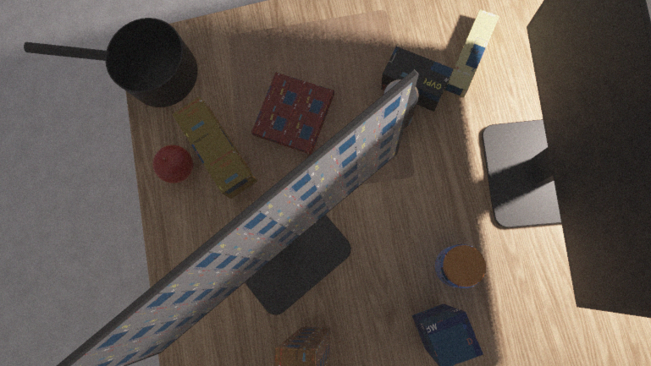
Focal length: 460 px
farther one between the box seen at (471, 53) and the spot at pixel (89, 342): The box seen at (471, 53).
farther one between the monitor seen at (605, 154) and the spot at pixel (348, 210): The spot at pixel (348, 210).
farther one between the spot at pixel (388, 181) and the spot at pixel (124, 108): The spot at pixel (124, 108).
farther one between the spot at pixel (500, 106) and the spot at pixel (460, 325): The spot at pixel (500, 106).
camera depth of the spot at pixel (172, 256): 0.976 metres.
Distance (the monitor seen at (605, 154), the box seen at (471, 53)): 0.411 metres.
